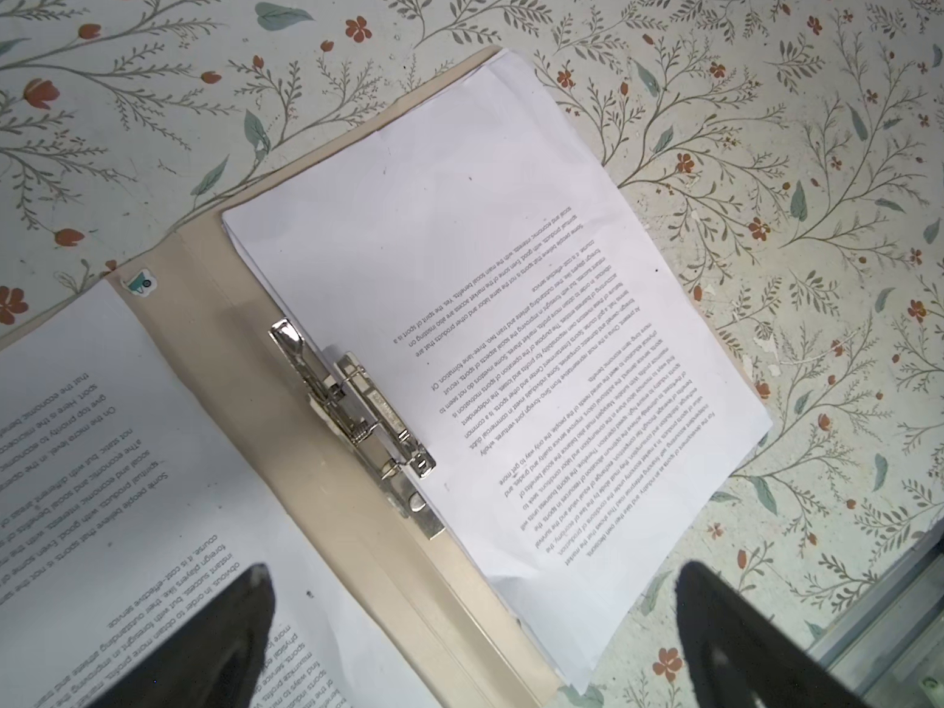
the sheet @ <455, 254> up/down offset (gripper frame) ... 0.026 meters up
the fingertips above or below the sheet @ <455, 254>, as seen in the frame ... below
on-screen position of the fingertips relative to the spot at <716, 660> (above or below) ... above
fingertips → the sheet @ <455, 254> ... 0.189 meters
